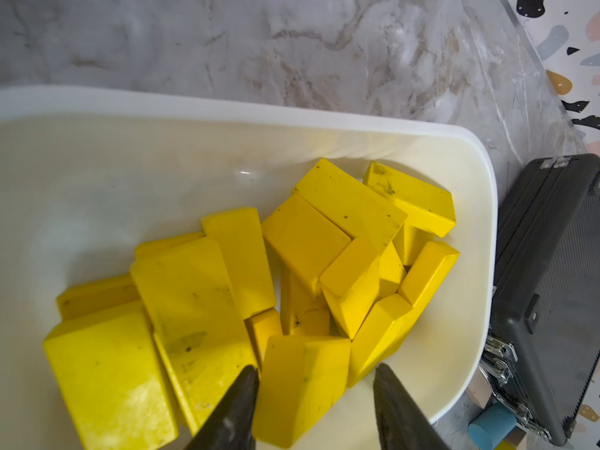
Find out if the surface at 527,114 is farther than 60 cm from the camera nope
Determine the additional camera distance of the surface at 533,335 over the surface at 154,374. ~9.8 cm
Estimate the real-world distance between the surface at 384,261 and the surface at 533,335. ~18.2 cm
